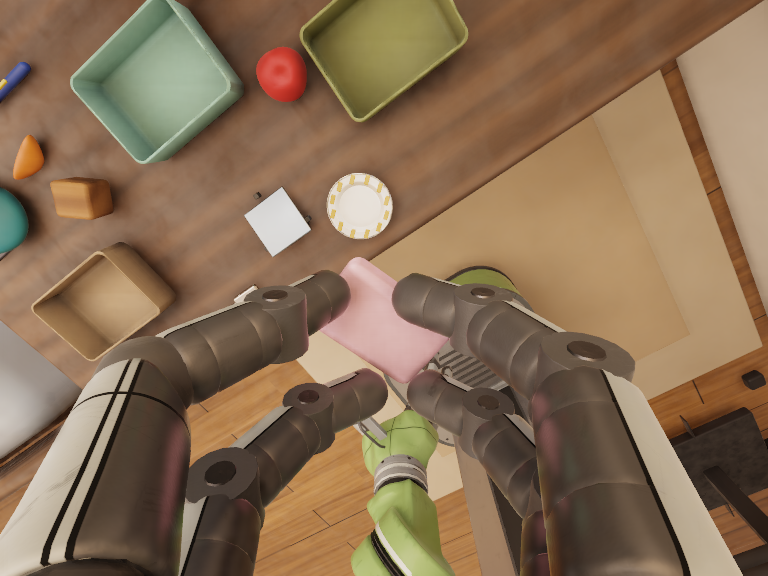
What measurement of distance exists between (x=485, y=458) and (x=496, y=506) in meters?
0.86

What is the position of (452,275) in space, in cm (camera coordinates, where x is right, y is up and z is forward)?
(21.0, 3.8, 119.2)

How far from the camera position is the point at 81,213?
1.383ft

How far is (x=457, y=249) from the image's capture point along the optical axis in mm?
1233

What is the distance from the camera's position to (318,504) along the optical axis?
1709 mm

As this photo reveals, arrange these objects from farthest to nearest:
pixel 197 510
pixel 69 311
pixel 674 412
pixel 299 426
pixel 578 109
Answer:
1. pixel 674 412
2. pixel 69 311
3. pixel 578 109
4. pixel 299 426
5. pixel 197 510

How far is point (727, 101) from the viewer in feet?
3.20

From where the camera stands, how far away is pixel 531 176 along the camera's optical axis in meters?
1.15

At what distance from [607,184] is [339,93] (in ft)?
3.46

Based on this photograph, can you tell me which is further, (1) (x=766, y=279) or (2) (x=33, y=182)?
(1) (x=766, y=279)

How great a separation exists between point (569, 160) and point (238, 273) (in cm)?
102.6

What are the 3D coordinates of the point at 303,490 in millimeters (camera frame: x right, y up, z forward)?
(-347, -874, 1677)

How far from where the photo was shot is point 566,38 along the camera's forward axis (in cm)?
39.0

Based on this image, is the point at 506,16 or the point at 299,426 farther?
the point at 506,16

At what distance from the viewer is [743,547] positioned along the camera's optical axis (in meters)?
1.79

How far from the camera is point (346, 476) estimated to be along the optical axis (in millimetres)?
1644

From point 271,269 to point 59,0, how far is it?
1.087 ft

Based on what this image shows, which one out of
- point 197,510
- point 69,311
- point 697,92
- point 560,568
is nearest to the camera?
point 560,568

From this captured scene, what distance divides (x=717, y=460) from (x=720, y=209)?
0.97m

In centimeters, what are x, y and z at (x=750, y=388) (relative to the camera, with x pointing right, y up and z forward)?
(133.3, -36.6, 141.4)

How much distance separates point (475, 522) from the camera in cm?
83.5

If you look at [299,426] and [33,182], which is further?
[33,182]

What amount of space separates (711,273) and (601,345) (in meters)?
1.56
